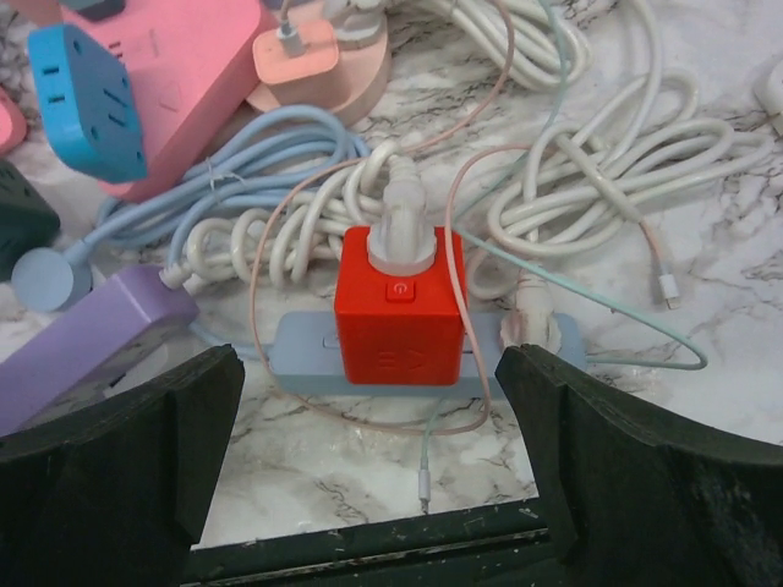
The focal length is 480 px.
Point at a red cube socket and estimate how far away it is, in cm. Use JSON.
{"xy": [400, 330], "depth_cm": 21.4}
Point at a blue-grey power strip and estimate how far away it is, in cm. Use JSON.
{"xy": [306, 360], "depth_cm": 26.5}
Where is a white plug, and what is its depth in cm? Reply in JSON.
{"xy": [400, 243], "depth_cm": 21.1}
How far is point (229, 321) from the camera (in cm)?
31.1
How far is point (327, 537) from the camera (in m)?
0.31
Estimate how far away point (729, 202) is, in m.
0.29
